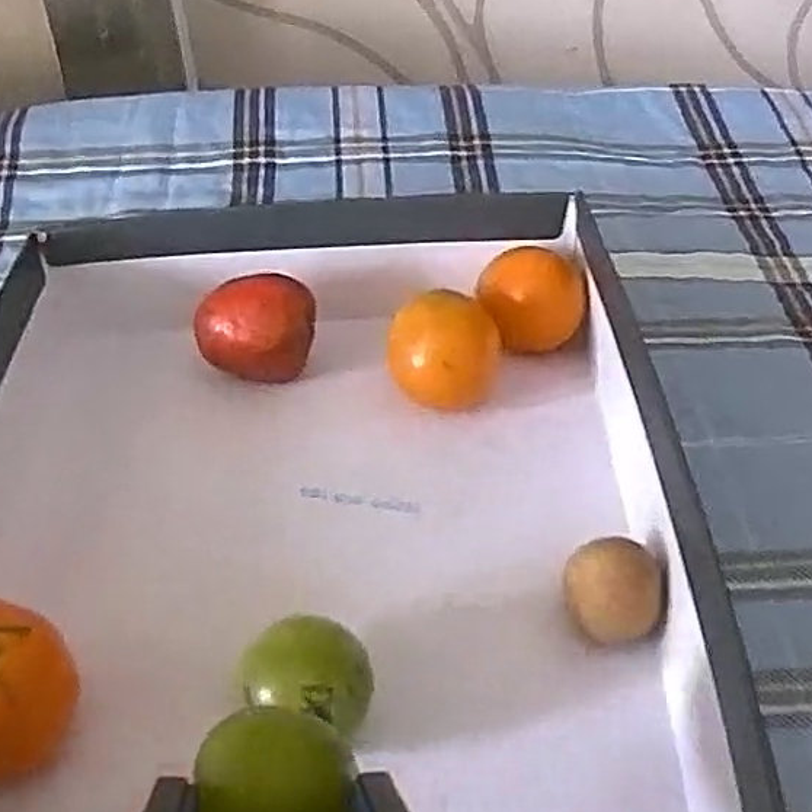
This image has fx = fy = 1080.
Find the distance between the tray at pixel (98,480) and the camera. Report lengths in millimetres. The tray at pixel (98,480) sits 297 mm from the camera.
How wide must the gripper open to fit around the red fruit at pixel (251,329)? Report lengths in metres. Measured across, the red fruit at pixel (251,329) comes to 0.034 m.
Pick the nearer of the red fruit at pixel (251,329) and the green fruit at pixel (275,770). Between the red fruit at pixel (251,329) and the green fruit at pixel (275,770), the one closer to the camera is the green fruit.
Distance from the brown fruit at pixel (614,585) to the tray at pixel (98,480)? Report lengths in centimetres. The 3D distance between the tray at pixel (98,480) and the brown fruit at pixel (614,585) comes to 14.3 cm.
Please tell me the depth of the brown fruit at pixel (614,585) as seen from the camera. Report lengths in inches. The brown fruit at pixel (614,585) appears at a camera distance of 8.9 in.
